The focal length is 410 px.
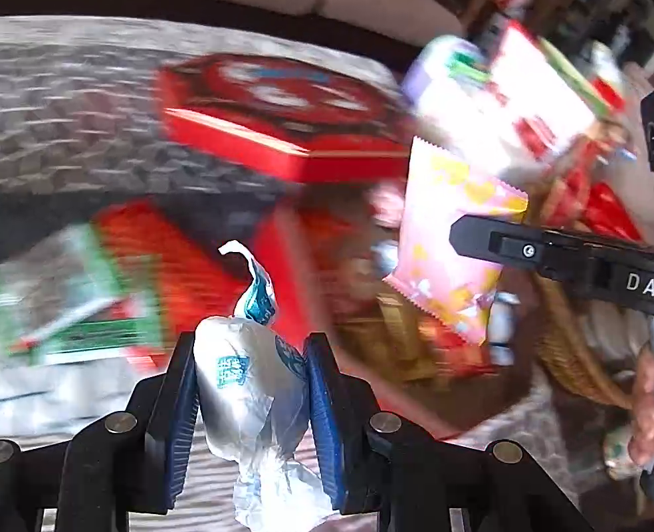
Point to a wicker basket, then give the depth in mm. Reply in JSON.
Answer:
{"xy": [579, 353], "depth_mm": 366}

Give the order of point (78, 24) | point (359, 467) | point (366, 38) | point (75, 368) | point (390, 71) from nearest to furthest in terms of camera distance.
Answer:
point (359, 467) → point (75, 368) → point (78, 24) → point (390, 71) → point (366, 38)

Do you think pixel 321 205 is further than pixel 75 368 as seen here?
Yes

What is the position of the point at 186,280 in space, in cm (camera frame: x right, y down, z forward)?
(-9.5, 1.1, 26.7)

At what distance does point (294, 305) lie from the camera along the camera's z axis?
0.863ft

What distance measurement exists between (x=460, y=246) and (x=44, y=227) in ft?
0.90

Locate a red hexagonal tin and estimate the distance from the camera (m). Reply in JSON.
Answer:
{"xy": [280, 113], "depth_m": 0.312}

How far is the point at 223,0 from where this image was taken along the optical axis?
0.84 m

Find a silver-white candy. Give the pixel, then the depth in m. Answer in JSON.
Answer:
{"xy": [254, 399], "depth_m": 0.092}

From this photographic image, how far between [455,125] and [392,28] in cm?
82.3

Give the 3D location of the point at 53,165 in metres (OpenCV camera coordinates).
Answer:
(-0.222, -0.082, 0.276)

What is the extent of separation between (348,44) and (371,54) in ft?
0.33

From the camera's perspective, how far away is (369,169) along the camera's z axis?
12.48 inches

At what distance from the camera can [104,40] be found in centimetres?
38.6

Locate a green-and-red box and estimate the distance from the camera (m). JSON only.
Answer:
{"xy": [68, 298], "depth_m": 0.223}

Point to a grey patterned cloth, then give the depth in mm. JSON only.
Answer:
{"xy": [21, 106], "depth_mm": 287}

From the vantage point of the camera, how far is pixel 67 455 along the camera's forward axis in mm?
59

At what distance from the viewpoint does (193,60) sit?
1.227 feet

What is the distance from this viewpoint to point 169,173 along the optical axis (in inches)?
12.92

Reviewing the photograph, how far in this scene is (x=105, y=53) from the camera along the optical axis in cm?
37.5

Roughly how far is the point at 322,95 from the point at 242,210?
5.45 inches

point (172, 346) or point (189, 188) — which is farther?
point (189, 188)
